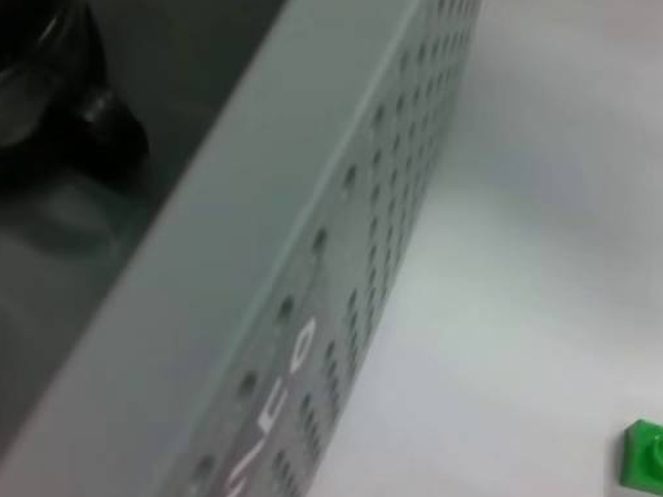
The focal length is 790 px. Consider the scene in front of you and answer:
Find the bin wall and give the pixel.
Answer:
(328, 280)

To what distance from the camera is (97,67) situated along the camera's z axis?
23.2 centimetres

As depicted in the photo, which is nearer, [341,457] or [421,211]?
[341,457]

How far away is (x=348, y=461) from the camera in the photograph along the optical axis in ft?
0.671

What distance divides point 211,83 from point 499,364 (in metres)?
0.126

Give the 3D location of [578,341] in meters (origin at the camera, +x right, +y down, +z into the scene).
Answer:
(0.069, 0.026, 0.218)

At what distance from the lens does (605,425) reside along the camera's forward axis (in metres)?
0.208

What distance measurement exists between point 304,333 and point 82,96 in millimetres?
124

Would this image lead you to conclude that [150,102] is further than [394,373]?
Yes

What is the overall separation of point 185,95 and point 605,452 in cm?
16.3

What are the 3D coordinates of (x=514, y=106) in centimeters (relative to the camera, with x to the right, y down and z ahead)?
(5.8, -4.5, 25.3)

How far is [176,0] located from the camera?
0.886ft

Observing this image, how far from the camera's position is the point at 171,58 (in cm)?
26.0

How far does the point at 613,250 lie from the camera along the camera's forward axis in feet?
0.756

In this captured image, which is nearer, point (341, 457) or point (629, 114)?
point (341, 457)

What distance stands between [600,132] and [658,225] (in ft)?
0.116

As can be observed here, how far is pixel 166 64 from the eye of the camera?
25.9 centimetres

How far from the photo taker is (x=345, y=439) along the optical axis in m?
0.207
